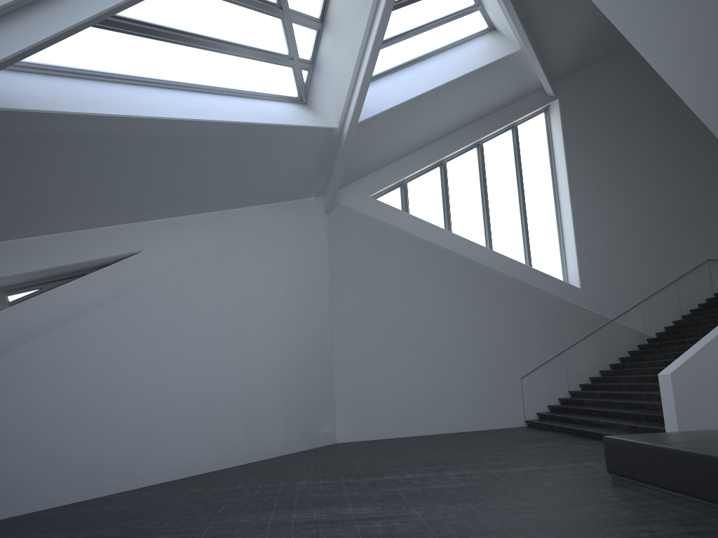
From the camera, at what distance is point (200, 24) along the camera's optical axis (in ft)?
33.1

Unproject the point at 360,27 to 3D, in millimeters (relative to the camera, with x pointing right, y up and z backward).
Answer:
(21, 4739, -12198)

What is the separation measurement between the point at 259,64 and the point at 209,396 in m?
6.33

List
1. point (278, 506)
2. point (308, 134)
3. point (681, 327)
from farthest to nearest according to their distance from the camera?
point (681, 327) → point (308, 134) → point (278, 506)

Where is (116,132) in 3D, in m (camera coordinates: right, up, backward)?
(-3.34, 1.89, -8.57)

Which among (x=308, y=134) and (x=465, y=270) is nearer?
(x=308, y=134)

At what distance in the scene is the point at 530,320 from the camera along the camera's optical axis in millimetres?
17102

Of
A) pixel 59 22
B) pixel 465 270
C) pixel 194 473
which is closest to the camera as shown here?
pixel 59 22

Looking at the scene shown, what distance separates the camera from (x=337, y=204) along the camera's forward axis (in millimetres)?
15704

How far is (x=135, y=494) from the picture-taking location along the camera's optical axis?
28.6 feet

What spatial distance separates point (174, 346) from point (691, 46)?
32.6 feet

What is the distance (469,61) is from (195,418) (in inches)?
435

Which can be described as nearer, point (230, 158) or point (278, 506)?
point (278, 506)

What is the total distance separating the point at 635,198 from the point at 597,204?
1536 millimetres

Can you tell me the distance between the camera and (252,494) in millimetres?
8155

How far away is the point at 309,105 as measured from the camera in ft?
46.1

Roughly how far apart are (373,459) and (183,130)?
21.3 ft

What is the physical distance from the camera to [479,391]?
16131mm

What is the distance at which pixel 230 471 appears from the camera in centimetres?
1063

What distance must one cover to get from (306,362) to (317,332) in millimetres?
885

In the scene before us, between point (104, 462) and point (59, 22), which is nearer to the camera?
point (59, 22)

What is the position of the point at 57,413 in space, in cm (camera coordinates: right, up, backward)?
(-398, -191, -821)

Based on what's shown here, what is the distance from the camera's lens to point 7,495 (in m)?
7.47
